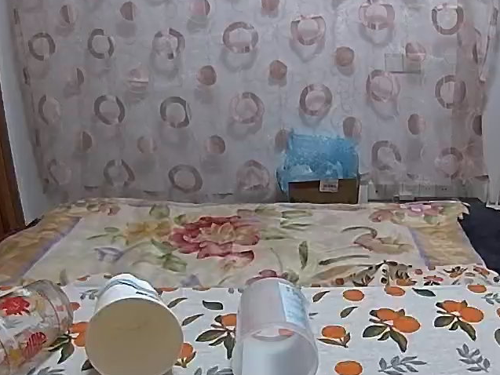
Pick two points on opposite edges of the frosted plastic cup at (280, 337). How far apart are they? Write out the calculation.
Actual size ≈ 5.1 cm
Endpoints: (235, 337), (312, 337)
Apparent size = 312 − 235 = 77 px
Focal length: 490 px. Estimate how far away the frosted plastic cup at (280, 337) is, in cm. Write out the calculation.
Depth = focal length × actual size / apparent size = 490 × 5.1 / 77 = 32.5 cm
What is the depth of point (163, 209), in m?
1.590
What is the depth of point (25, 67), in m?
2.243
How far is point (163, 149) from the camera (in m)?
2.280
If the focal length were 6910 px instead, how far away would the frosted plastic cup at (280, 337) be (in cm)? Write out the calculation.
Depth = focal length × actual size / apparent size = 6910 × 5.1 / 77 = 457.7 cm
